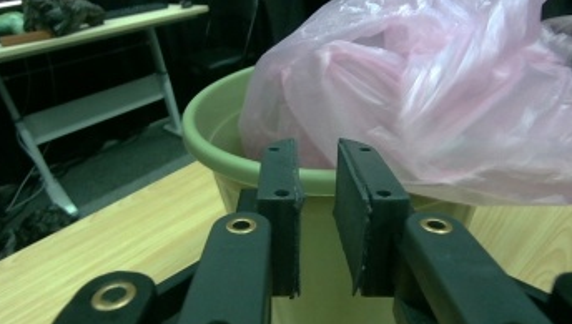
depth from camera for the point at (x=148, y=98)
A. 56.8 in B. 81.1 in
B.
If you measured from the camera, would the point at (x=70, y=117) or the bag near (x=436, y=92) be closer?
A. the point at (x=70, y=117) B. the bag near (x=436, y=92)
B.
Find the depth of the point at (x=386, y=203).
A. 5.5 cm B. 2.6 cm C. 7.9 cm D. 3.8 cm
C.
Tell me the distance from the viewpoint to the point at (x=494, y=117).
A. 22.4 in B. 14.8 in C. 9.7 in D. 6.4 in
D.
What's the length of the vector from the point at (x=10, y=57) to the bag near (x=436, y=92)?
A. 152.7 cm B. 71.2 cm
A.
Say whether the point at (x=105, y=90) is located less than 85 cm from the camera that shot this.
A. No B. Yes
A.
